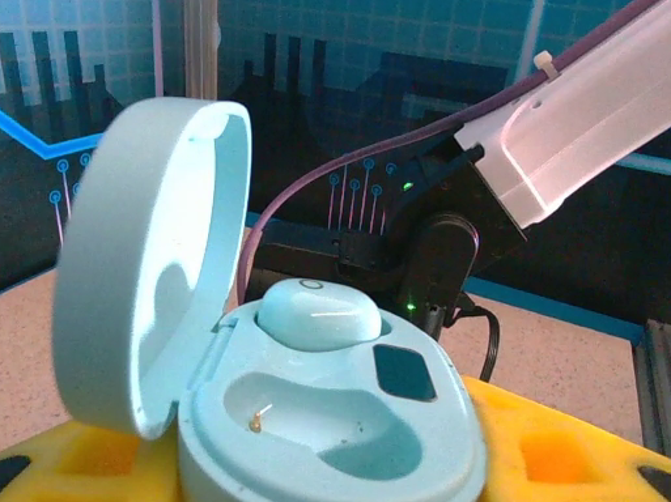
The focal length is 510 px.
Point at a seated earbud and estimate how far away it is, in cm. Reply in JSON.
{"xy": [306, 314], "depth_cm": 8.8}
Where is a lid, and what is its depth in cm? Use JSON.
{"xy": [135, 369], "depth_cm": 5.9}
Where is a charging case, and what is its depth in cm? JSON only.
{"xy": [344, 432], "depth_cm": 7.1}
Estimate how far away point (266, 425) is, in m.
0.071
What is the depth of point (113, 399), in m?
0.059
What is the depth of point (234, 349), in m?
0.082
